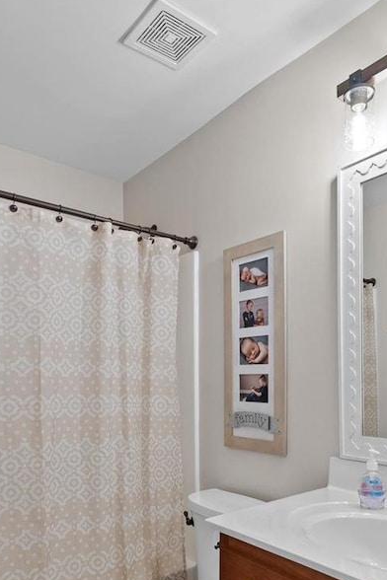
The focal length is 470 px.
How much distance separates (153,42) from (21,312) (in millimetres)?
1097

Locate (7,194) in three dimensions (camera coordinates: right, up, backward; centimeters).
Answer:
(-69, 34, -187)

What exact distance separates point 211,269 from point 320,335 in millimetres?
730

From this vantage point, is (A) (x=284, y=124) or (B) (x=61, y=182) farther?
(B) (x=61, y=182)

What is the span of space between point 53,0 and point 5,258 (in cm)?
87

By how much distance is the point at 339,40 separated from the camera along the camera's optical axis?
1703mm

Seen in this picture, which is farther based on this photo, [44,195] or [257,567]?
[44,195]

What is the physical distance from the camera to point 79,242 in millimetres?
2054

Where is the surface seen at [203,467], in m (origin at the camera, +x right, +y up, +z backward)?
(0.05, -0.83, -2.09)

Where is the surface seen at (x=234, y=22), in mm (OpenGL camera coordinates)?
(144, 886, -1709)

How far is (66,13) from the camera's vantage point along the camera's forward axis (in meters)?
1.71

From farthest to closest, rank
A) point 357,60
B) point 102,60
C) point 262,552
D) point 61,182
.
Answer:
point 61,182, point 102,60, point 357,60, point 262,552

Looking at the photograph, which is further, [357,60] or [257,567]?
[357,60]

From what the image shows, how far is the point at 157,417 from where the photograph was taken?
210 cm

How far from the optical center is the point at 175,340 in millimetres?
2249

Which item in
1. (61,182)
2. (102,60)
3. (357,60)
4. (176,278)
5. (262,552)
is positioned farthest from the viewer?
(61,182)

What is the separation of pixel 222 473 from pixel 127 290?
92 centimetres

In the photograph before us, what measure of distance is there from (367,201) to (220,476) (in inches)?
50.2

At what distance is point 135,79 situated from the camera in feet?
6.63

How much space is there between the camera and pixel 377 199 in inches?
59.1

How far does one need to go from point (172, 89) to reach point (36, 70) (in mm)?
527

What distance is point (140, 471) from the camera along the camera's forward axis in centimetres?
201

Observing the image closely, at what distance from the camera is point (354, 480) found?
139 cm
